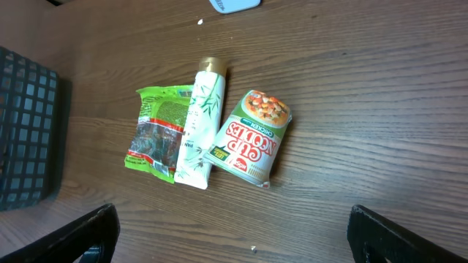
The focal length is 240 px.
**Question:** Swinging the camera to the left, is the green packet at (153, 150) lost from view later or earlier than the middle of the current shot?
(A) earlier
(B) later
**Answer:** B

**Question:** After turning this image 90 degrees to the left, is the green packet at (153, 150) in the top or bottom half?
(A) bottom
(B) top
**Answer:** A

